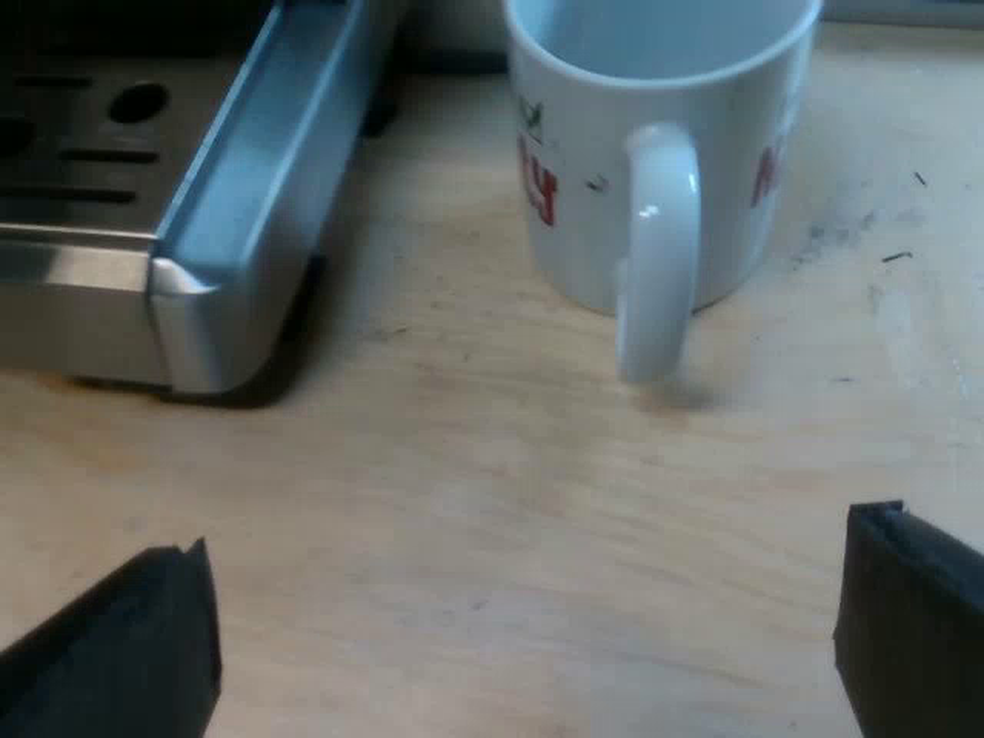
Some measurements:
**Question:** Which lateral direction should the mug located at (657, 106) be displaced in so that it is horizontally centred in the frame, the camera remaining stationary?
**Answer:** left

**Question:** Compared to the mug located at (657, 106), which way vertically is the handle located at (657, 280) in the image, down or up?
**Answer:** down

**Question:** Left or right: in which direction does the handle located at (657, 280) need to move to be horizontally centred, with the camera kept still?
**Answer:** left

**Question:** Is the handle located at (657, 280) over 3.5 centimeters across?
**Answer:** nope

